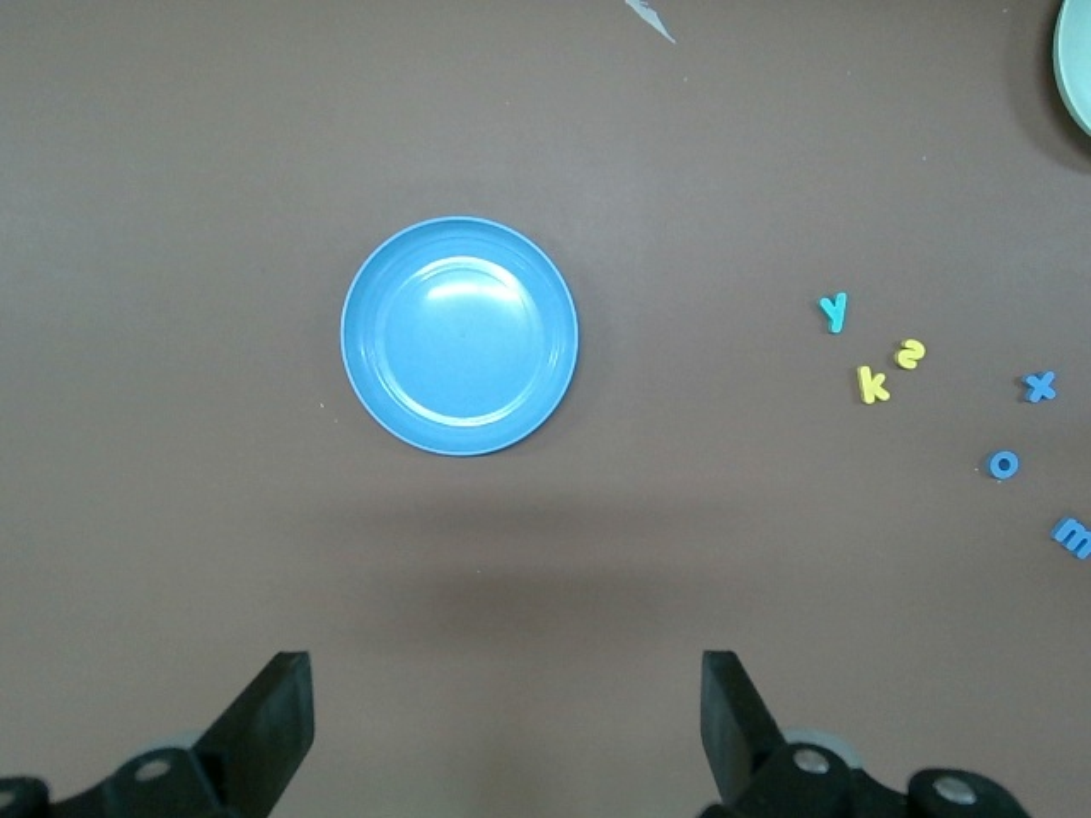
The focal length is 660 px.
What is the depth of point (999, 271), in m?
0.568
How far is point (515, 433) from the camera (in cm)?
56.3
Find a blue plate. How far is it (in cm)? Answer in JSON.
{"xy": [461, 333], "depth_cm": 56.6}
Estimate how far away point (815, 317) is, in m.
0.572
